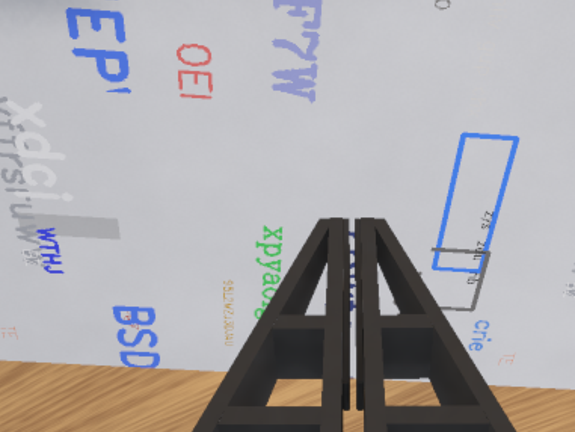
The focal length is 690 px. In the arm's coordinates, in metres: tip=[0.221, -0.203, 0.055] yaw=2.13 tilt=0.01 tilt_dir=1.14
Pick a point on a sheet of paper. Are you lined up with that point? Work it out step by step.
Sheet of paper: at (352, 92)
Going straight down, the gripper lands at: (348, 29)
Offset right in the image: about 0.001 m
Offset up in the image: about -0.018 m
Image right, in the arm's axes = (cos(yaw), sin(yaw)) = (cos(2.13), sin(2.13)) = (-0.531, 0.848)
Image up, in the arm's axes = (-sin(yaw), cos(yaw)) = (-0.848, -0.531)
Move = offset right * image right + offset up * image up = 0.001 * (-0.531, 0.848) + (-0.018) * (-0.848, -0.531) = (0.015, 0.010) m
Target = tip + move = (0.221, -0.203) + (0.015, 0.010) = (0.236, -0.193) m
Length of the move = sqrt(0.015^2 + 0.010^2) = 0.018 m
Lined up (within 0.02 m)? 0.018 < 0.02, so yes
